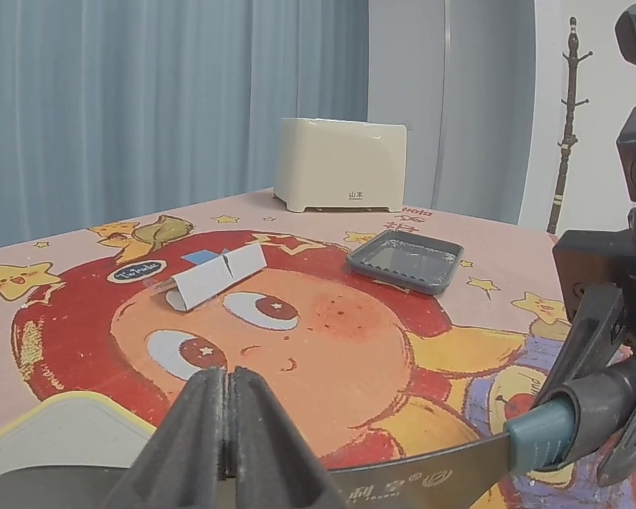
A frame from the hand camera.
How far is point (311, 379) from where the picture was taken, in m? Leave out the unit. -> 0.211
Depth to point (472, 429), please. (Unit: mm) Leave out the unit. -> 188
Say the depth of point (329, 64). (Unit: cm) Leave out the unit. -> 194.4
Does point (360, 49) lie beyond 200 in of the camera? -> no
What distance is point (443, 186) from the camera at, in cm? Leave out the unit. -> 269.0
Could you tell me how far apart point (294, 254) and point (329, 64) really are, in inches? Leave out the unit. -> 76.0
